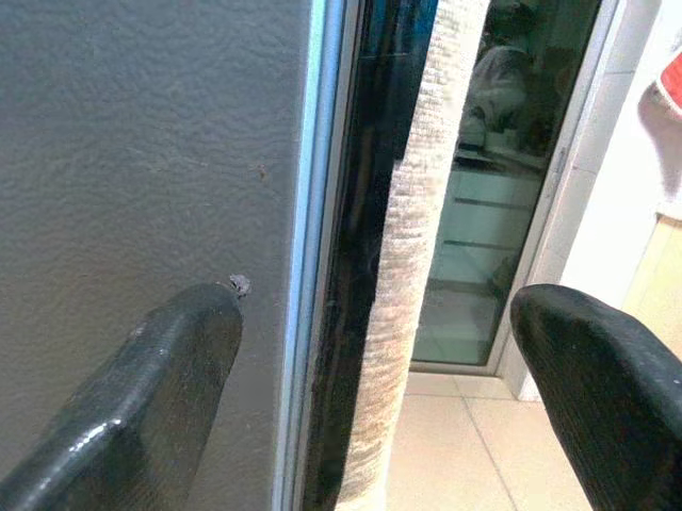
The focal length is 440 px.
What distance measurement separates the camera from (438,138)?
114 millimetres

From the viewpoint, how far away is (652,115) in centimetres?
106.8

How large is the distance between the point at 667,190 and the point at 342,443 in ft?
4.415

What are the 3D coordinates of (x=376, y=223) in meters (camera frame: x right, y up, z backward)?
(0.009, 0.009, -0.116)

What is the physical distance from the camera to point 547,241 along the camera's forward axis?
1.307m

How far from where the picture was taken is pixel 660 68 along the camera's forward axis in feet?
3.379

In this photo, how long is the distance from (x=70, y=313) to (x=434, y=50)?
0.116m

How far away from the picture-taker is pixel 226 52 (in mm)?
92

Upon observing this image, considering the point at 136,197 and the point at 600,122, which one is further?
the point at 600,122

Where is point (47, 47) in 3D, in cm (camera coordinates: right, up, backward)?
(-6.1, 4.4, -8.8)

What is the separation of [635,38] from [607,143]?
9.82 inches

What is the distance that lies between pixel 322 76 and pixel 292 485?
0.133 metres

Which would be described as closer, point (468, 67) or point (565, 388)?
point (565, 388)

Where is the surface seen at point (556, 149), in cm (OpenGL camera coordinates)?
(61.3, 31.4, -123.0)

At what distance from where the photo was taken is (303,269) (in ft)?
0.385

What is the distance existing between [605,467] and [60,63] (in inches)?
5.01

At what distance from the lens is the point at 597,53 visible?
1.119 meters

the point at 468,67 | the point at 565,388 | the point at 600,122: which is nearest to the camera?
the point at 565,388

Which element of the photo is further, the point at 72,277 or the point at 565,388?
the point at 72,277

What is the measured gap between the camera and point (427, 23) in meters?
0.094

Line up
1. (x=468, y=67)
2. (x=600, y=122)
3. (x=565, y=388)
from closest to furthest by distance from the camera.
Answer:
(x=565, y=388) < (x=468, y=67) < (x=600, y=122)

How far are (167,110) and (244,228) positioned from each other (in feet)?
0.105

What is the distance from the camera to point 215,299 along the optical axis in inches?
3.58
